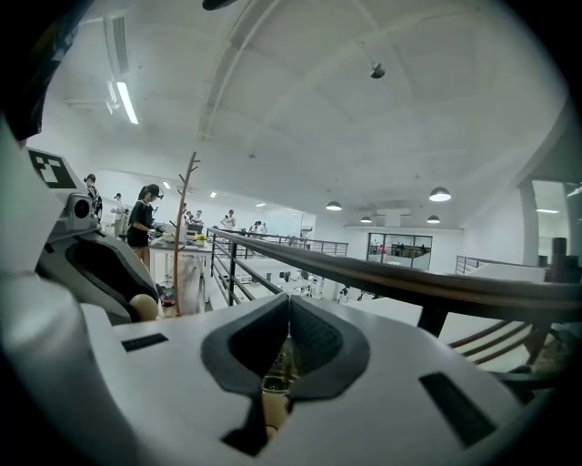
Weighing pixel <367, 276> against pixel <266, 112> for camera distance, the nearer is pixel <367, 276>.
The estimated depth of pixel <352, 263> from the camera is 0.4 m.
Pixel <326, 173> lies at a distance from pixel <266, 112> of about 2.6 m.
The scene depth at pixel <184, 251> is 1.5 m.
When pixel <326, 173> and pixel <226, 159> are compared by camera distance, the farther is pixel <326, 173>.
The camera is separated from pixel <412, 180> by 3.3 m.
